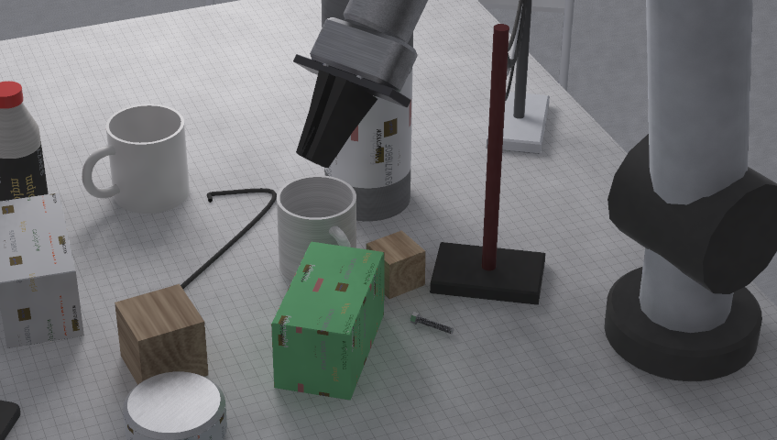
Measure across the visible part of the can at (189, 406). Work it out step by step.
Real size ≈ 8.4 cm
Opposite edges: (124, 406), (225, 406)
Apparent size = 225 − 124 = 101 px
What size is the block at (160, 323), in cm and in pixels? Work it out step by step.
Real size ≈ 7.4 cm
Opposite edges: (156, 290), (166, 371)
Apparent size = √((166 − 156)² + (371 − 290)²) = 82 px
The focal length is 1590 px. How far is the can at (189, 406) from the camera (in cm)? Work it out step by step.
Depth = focal length × real size / apparent size = 1590 × 8.4 / 101 = 132.2 cm
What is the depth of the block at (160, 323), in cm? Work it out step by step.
Depth = focal length × real size / apparent size = 1590 × 7.4 / 82 = 143.5 cm
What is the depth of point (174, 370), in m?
1.379
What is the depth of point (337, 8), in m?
1.475
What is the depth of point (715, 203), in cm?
130.4
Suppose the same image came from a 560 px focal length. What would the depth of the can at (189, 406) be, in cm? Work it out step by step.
Depth = focal length × real size / apparent size = 560 × 8.4 / 101 = 46.6 cm
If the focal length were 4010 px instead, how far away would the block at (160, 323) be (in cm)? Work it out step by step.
Depth = focal length × real size / apparent size = 4010 × 7.4 / 82 = 361.9 cm
